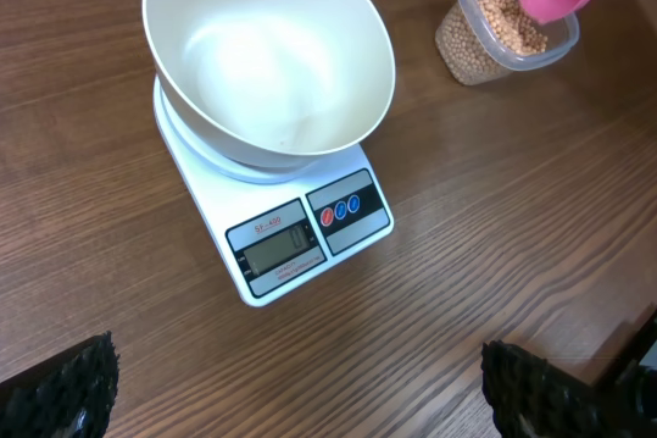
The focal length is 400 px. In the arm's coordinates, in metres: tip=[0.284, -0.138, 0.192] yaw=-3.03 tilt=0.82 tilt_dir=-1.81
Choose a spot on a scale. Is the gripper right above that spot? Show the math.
Scale: at (293, 219)
Spot straight below the gripper: (206, 347)
Error right in the image ≈ 0.056 m
Error up in the image ≈ 0.095 m
Image right, in the arm's axes = (cos(yaw), sin(yaw)) = (cos(-3.03), sin(-3.03)) = (-0.994, -0.111)
Image up, in the arm's axes = (-sin(yaw), cos(yaw)) = (0.111, -0.994)
Move = error right · image right + error up · image up = 0.056 · (-0.994, -0.111) + 0.095 · (0.111, -0.994) = (-0.045, -0.101) m
New position = tip + move = (0.284, -0.138) + (-0.045, -0.101) = (0.239, -0.239) m
Length of the move = √((-0.045)² + (-0.101)²) = 0.111 m
Lined up (within 0.02 m)? 0.111 ≥ 0.02, so no
